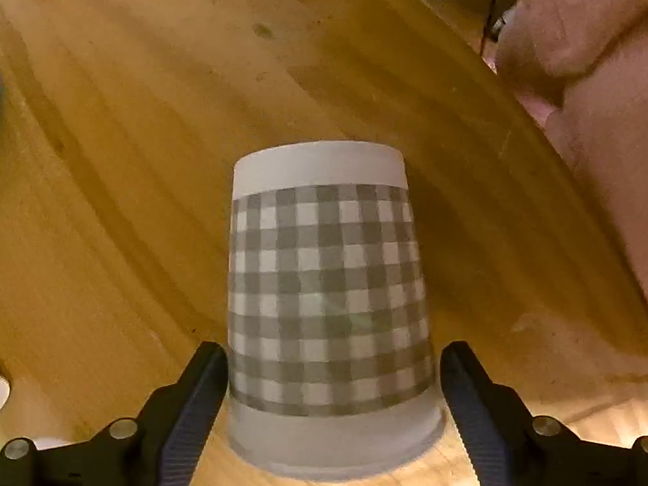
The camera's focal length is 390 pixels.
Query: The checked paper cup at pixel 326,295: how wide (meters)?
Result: About 0.053 meters, judging by the image.
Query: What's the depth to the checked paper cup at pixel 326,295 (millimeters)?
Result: 87 millimeters, roughly.
